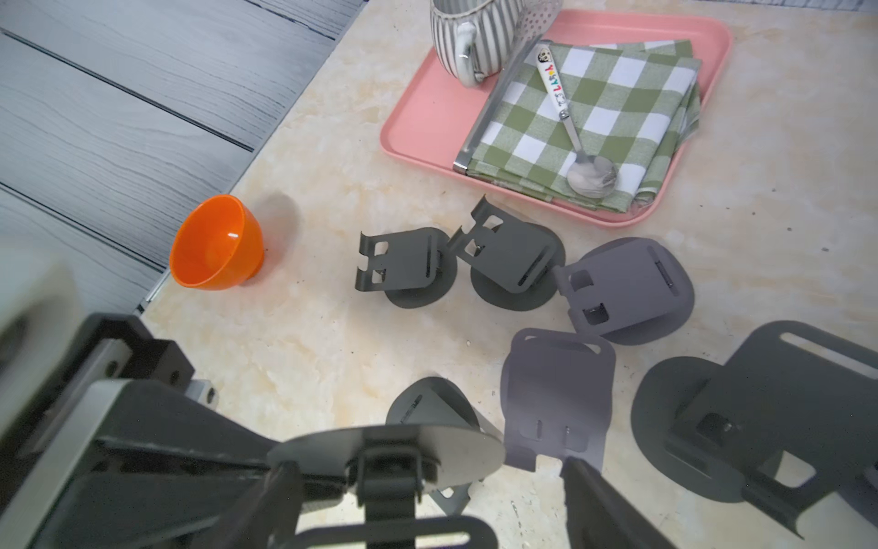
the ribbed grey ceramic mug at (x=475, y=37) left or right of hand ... right
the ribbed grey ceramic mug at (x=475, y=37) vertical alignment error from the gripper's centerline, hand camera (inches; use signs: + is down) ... -6
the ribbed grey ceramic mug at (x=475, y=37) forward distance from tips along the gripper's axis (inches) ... 12
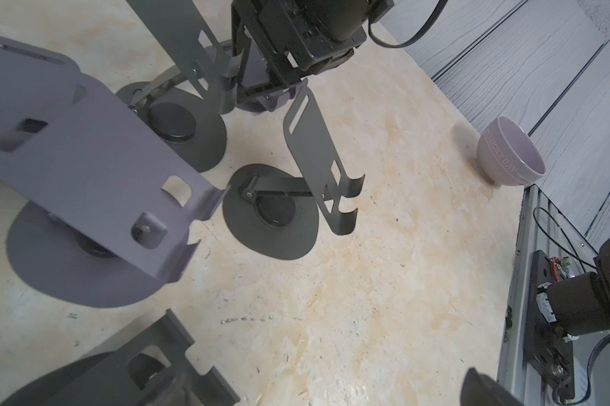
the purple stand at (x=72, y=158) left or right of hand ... left
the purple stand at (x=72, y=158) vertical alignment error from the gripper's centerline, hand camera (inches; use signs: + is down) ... -2
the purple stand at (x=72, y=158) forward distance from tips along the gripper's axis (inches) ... 2
